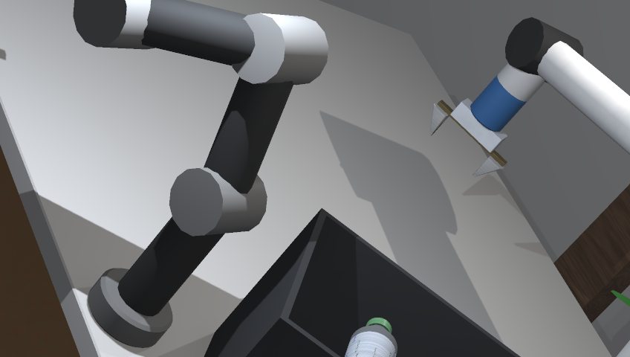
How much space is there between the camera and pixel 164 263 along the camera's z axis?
193.3cm

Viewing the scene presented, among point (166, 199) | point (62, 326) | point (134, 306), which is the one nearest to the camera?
point (134, 306)

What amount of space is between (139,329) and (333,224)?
0.253 metres

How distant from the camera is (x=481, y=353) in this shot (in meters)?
2.042

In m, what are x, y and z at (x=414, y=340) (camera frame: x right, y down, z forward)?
(0.117, 0.190, 2.049)

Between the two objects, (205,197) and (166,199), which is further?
(166,199)

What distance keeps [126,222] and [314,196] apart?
433 mm

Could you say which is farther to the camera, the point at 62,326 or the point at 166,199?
the point at 62,326

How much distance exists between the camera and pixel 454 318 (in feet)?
6.654

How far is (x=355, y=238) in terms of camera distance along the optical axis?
6.582ft

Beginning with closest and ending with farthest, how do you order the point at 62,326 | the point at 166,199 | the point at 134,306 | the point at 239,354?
the point at 239,354, the point at 134,306, the point at 166,199, the point at 62,326

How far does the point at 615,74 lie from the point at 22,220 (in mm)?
1640

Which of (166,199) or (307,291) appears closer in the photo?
(307,291)

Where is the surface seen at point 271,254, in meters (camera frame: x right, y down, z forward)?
(-0.058, 0.101, 2.322)

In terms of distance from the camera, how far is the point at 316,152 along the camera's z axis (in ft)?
8.627

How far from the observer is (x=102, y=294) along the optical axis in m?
1.959

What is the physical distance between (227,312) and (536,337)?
0.661 meters

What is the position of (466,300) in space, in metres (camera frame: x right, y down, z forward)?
(0.224, 0.180, 2.582)

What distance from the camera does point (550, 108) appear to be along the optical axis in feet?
14.376

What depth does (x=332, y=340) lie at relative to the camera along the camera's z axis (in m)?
2.068

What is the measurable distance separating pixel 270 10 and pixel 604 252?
826 mm

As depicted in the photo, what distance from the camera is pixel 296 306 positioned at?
2.057 metres

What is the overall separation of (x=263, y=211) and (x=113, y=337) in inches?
8.81
